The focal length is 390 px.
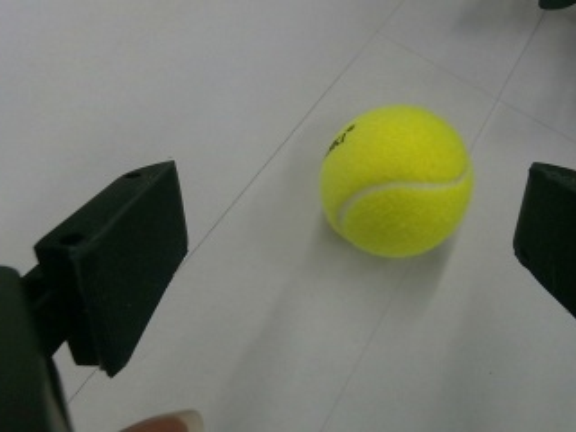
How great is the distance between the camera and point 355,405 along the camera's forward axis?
0.164 meters

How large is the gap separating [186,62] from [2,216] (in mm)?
125

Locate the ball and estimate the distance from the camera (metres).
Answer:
[395, 180], 0.143 metres

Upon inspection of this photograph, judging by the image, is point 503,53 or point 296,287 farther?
point 503,53

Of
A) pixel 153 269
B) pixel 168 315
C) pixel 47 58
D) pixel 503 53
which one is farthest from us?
pixel 503 53

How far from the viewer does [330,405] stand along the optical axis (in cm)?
16.4

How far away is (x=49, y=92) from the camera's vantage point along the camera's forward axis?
22.3 cm

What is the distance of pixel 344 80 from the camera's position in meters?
0.241

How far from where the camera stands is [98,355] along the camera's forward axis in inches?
2.82

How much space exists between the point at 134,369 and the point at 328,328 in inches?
3.28

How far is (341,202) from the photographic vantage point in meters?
0.157

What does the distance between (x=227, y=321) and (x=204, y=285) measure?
0.065 feet

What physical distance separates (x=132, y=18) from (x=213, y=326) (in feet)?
0.642

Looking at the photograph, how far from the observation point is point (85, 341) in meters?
0.071

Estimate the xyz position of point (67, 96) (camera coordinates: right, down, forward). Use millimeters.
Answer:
(-118, -65, 222)

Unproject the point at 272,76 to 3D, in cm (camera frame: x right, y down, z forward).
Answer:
(-0.9, -8.4, 23.8)

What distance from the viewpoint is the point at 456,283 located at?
189mm

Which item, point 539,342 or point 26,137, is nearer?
point 539,342
